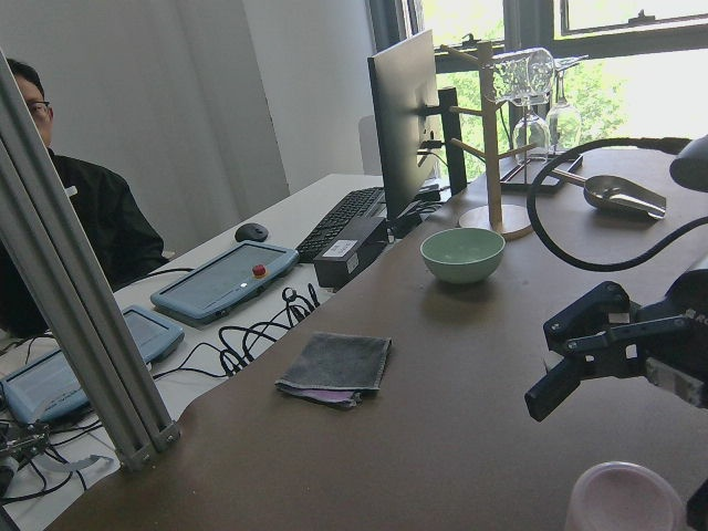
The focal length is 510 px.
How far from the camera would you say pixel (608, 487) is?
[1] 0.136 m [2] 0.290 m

2

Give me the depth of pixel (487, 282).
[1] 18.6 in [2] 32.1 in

2

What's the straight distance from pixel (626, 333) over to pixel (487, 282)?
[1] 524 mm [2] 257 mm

1

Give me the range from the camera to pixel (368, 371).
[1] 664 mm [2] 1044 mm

1

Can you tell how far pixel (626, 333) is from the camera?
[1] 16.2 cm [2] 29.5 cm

2

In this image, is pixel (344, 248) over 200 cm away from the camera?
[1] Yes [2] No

2

